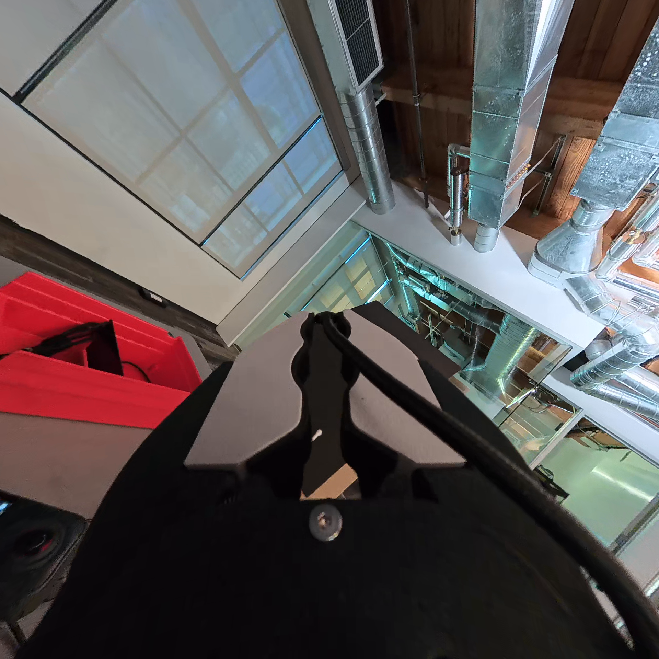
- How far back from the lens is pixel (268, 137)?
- 2.93 metres
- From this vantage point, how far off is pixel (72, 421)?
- 0.41 metres
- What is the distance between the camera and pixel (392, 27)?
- 2.49 metres
